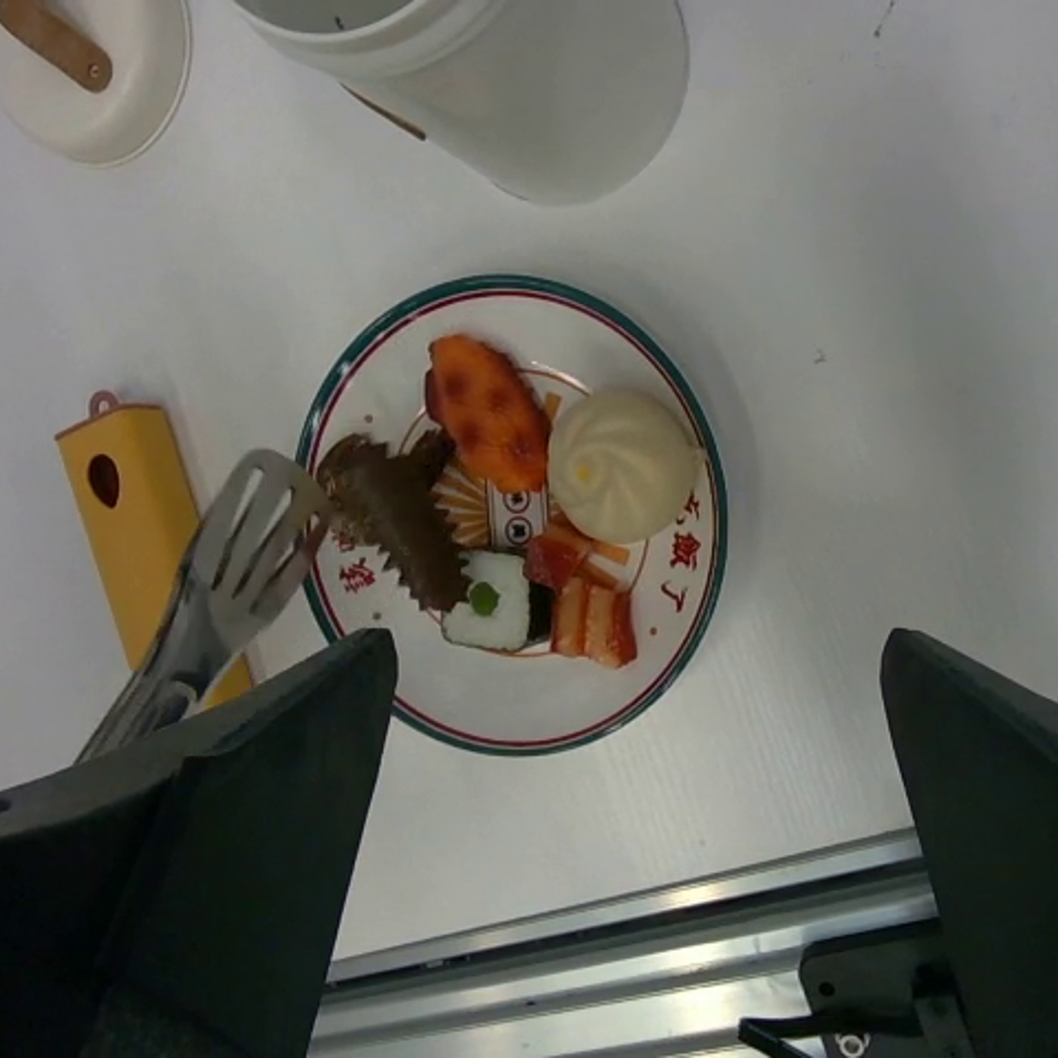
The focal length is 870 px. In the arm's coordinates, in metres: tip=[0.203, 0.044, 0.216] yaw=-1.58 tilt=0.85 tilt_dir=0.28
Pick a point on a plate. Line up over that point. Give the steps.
Plate: at (527, 704)
Where the gripper would land: (806, 554)
Error right in the picture ≈ -0.116 m
Error up in the picture ≈ -0.064 m
Picture right, in the arm's axes = (cos(yaw), sin(yaw)) = (cos(-1.58), sin(-1.58)) = (-0.009, -1.000)
Picture up, in the arm's axes = (-sin(yaw), cos(yaw)) = (1.000, -0.009)
Move = error right × picture right + error up × picture up = -0.116 × (-0.009, -1.000) + (-0.064) × (1.000, -0.009) = (-0.063, 0.117) m
Target = tip + move = (0.203, 0.044) + (-0.063, 0.117) = (0.140, 0.161) m
Length of the move = √((-0.063)² + 0.117²) = 0.133 m
Lined up already (within 0.02 m)? 0.133 ≥ 0.02, so no
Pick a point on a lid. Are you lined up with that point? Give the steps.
Lid: at (100, 122)
Where the gripper would land: (806, 554)
Error right in the picture ≈ -0.329 m
Error up in the picture ≈ 0.205 m
Picture right, in the arm's axes = (cos(yaw), sin(yaw)) = (cos(-1.58), sin(-1.58)) = (-0.009, -1.000)
Picture up, in the arm's axes = (-sin(yaw), cos(yaw)) = (1.000, -0.009)
Move = error right × picture right + error up × picture up = -0.329 × (-0.009, -1.000) + 0.205 × (1.000, -0.009) = (0.208, 0.327) m
Target = tip + move = (0.203, 0.044) + (0.208, 0.327) = (0.411, 0.371) m
Length of the move = √(0.208² + 0.327²) = 0.388 m
Lined up (within 0.02 m)? 0.388 ≥ 0.02, so no
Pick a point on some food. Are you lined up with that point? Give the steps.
Food: at (624, 461)
Where the gripper would land: (806, 554)
Error right in the picture ≈ -0.059 m
Error up in the picture ≈ 0.037 m
Picture right, in the arm's axes = (cos(yaw), sin(yaw)) = (cos(-1.58), sin(-1.58)) = (-0.009, -1.000)
Picture up, in the arm's axes = (-sin(yaw), cos(yaw)) = (1.000, -0.009)
Move = error right × picture right + error up × picture up = -0.059 × (-0.009, -1.000) + 0.037 × (1.000, -0.009) = (0.038, 0.059) m
Target = tip + move = (0.203, 0.044) + (0.038, 0.059) = (0.241, 0.103) m
Length of the move = √(0.038² + 0.059²) = 0.070 m
Lined up (within 0.02 m)? 0.070 ≥ 0.02, so no
